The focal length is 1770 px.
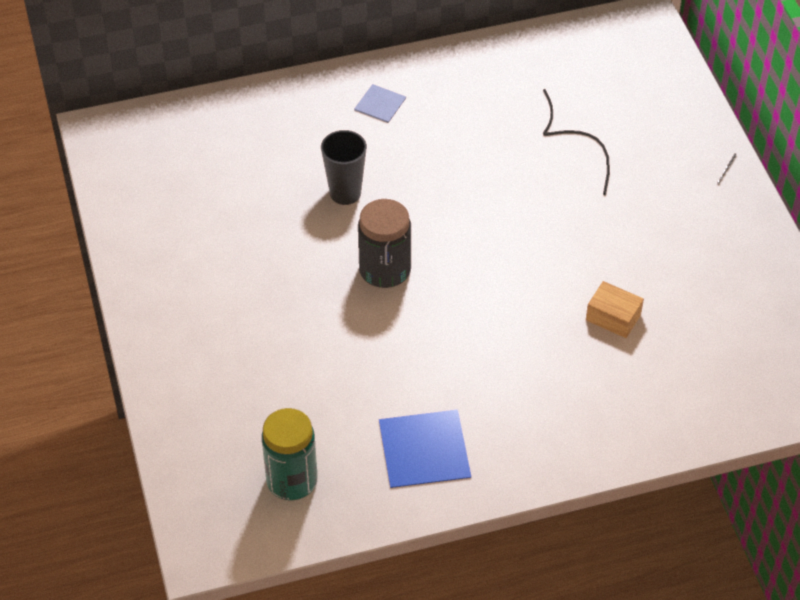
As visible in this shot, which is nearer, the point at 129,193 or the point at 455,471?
the point at 455,471

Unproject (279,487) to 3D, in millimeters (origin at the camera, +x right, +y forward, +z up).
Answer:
(-155, 2275, -242)

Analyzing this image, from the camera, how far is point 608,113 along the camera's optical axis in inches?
107.46

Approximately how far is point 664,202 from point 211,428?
0.760 m

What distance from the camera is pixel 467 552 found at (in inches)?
127.80

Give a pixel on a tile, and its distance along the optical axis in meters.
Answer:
[380, 103], 2.737 meters

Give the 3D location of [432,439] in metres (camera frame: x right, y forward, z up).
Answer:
(0.043, 2.357, -0.186)

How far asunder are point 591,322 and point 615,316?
1.93 inches

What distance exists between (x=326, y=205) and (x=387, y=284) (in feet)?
0.606

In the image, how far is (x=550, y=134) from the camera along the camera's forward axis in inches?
106.20

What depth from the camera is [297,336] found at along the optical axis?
2.466 meters

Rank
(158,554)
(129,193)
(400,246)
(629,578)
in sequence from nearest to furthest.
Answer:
(158,554)
(400,246)
(129,193)
(629,578)

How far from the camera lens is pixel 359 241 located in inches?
97.15

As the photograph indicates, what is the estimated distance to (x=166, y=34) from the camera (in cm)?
269.8

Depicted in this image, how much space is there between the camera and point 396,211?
2451 mm

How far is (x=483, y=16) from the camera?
2858mm

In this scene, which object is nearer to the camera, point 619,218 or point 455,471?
point 455,471

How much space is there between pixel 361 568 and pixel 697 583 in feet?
2.006
